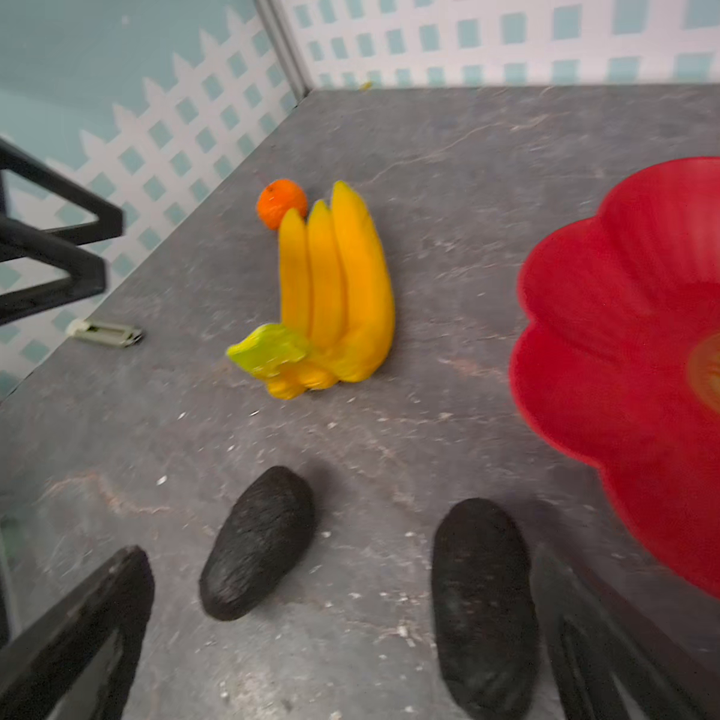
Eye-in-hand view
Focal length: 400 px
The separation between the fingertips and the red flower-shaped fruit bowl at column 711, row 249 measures 317 mm.
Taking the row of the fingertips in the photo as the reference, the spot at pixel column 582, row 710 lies below it.
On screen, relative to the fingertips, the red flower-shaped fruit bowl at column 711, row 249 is higher.
